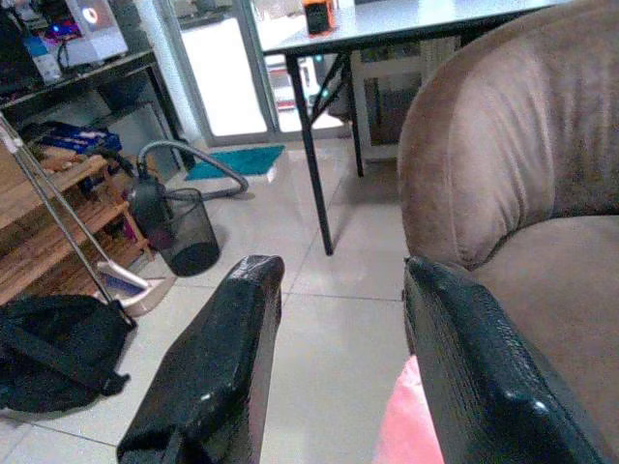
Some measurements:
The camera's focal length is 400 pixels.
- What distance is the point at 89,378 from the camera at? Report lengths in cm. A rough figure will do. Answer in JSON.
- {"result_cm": 103}
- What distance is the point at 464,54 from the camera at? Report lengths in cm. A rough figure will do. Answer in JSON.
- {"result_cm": 73}
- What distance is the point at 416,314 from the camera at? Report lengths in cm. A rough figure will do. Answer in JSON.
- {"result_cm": 10}
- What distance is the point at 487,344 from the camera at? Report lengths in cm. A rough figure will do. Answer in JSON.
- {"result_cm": 6}
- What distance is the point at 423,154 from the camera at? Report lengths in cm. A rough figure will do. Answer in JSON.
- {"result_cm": 62}
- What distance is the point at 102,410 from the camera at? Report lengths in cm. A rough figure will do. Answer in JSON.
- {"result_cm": 103}
